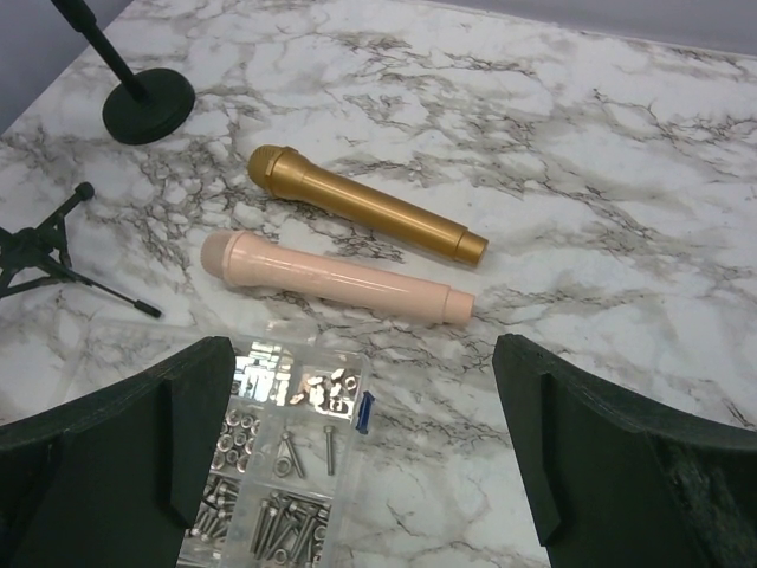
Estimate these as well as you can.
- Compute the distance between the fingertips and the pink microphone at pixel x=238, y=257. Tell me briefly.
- Looks like 26.2 centimetres.
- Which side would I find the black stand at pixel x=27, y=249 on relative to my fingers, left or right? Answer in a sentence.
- I'm going with left.
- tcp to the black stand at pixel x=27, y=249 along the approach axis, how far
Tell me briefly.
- 19.8 centimetres forward.
